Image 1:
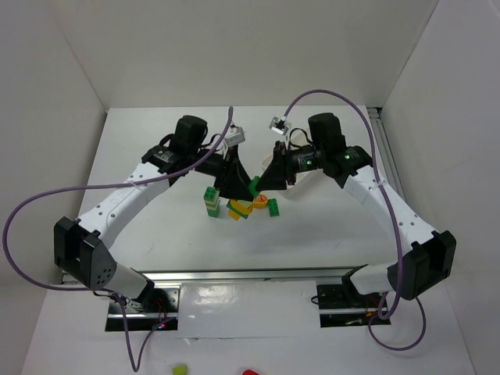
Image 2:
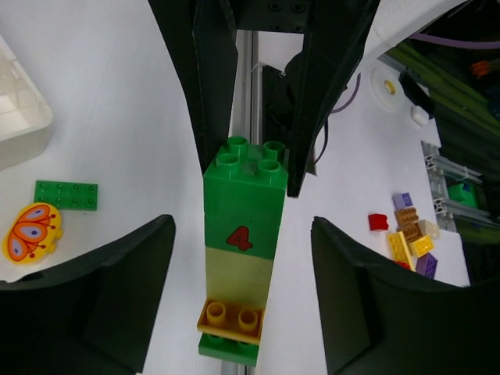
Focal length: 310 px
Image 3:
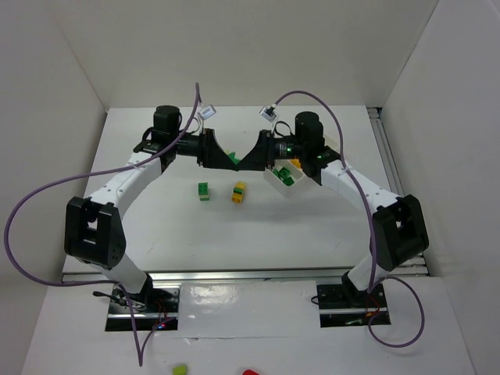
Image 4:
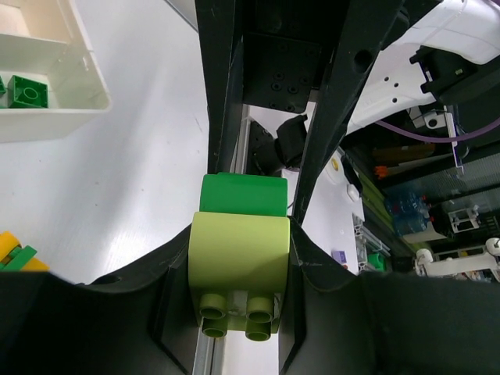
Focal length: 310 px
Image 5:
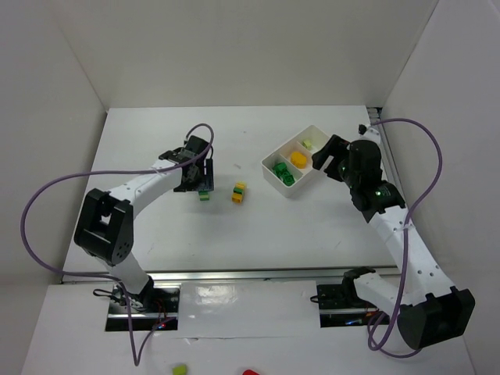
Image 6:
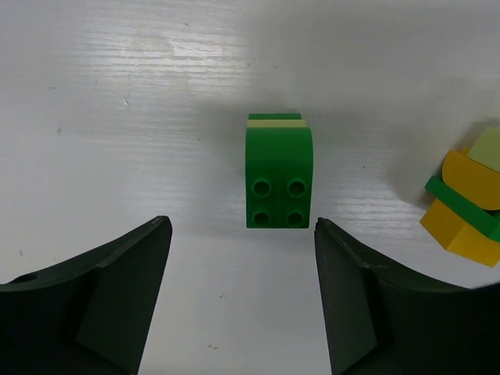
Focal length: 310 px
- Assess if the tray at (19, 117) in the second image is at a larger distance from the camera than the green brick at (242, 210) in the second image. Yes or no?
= yes
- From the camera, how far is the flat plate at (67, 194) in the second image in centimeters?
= 34.8
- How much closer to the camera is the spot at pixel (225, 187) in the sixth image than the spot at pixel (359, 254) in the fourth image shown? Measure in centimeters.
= 71.9
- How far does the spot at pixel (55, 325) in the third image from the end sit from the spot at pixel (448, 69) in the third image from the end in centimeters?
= 49.4
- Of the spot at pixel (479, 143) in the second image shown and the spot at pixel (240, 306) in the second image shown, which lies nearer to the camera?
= spot at pixel (240, 306) in the second image shown
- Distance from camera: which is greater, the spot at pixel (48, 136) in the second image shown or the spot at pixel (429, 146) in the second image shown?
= spot at pixel (429, 146) in the second image shown
